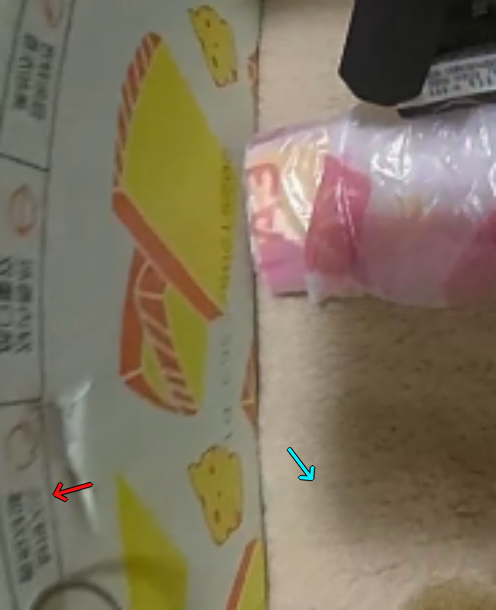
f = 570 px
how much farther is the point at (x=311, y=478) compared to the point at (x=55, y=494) 71 millimetres
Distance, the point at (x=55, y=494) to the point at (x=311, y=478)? 91 millimetres
